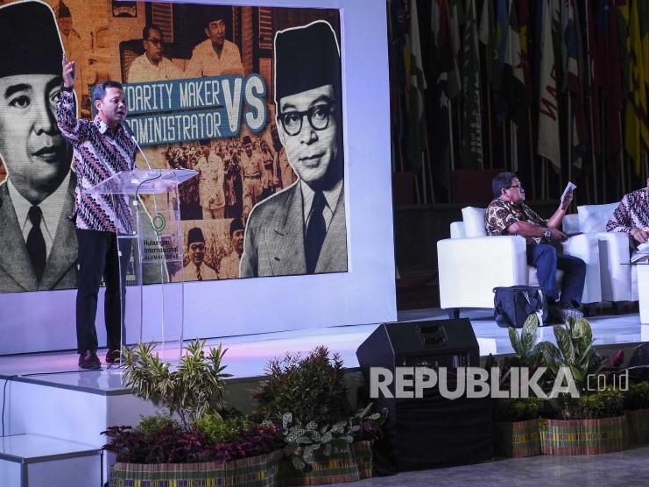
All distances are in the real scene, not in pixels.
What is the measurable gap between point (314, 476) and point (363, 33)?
604 cm

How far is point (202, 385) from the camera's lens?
731cm

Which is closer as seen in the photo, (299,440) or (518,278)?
(299,440)

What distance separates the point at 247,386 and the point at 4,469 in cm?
116

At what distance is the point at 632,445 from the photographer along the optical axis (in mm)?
8257

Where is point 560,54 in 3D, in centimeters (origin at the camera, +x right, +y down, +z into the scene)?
(218, -174, 1811)

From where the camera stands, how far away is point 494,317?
1316 cm

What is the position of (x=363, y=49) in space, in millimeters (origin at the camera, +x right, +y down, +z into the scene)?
(252, -1269, 12841)

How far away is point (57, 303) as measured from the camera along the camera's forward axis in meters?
10.8

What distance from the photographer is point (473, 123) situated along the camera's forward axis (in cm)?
1728

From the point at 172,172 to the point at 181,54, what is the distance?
12.1ft

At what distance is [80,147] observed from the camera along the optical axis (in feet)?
28.0

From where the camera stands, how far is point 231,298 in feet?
39.0

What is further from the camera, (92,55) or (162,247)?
(92,55)

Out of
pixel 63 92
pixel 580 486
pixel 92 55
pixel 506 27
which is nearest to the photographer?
pixel 580 486

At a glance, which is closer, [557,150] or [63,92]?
[63,92]

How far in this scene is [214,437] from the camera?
22.7 ft

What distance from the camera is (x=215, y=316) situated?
38.6 feet

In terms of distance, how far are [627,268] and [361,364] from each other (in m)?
5.47

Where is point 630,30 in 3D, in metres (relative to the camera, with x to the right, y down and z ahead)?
(2.86, -2.00, 18.37)

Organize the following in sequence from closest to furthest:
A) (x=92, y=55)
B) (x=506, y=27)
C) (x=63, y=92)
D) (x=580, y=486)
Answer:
1. (x=580, y=486)
2. (x=63, y=92)
3. (x=92, y=55)
4. (x=506, y=27)

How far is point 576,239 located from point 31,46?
423 centimetres

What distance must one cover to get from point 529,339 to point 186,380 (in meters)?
1.84
